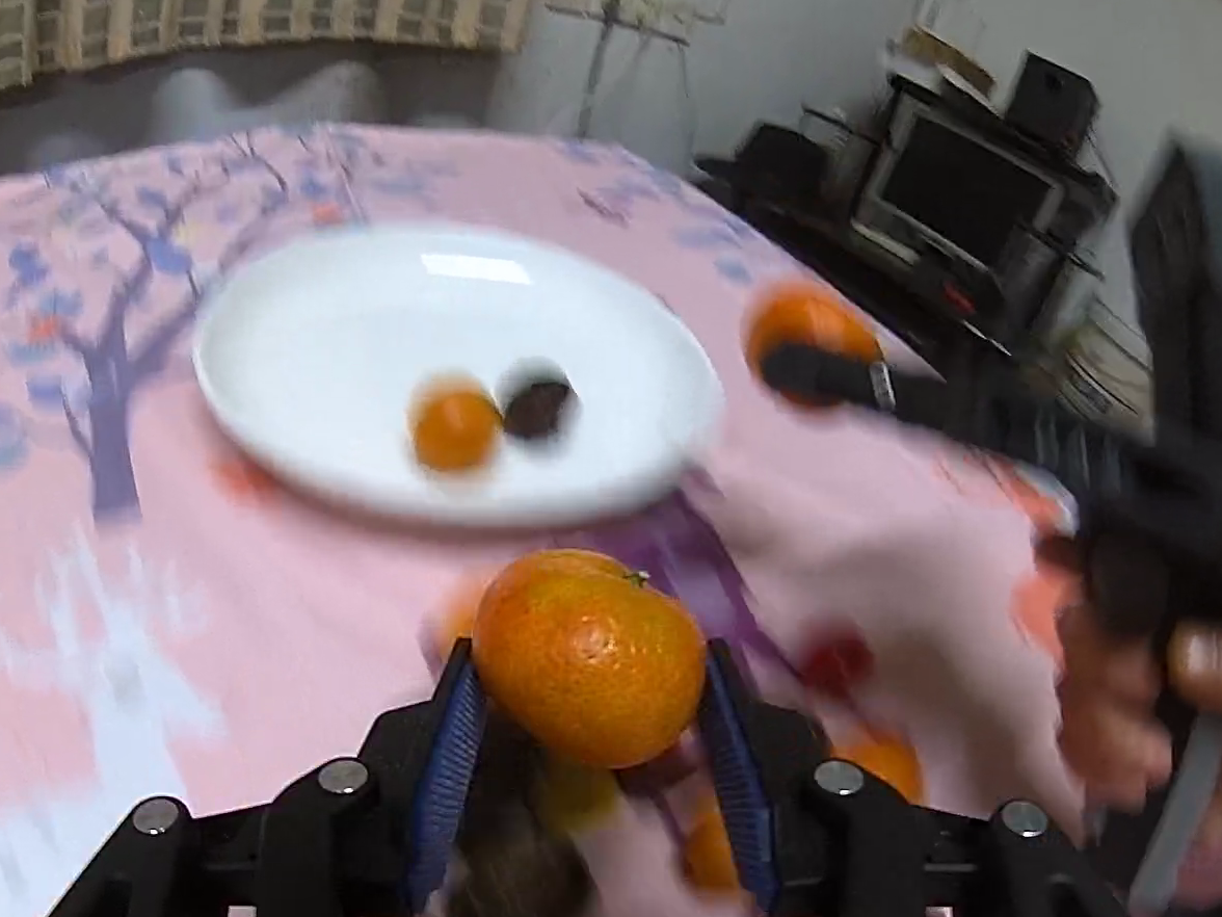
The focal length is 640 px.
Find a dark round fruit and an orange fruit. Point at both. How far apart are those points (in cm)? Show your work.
Dark round fruit: pixel (536, 403), depth ≈ 26.8 cm
Orange fruit: pixel (455, 418), depth ≈ 23.5 cm
Difference across the image ≈ 3.0 cm
Depth difference = 26.8 - 23.5 = 3.3 cm
Straight-line distance = sqrt(difference across the image^2 + depth difference^2) = sqrt(3.0^2 + 3.3^2) = 4.5 cm
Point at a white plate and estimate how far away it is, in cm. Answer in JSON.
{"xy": [317, 347], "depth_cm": 29.7}
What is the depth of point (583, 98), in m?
1.09
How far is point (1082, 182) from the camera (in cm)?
86.5
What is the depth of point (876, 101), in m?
1.34
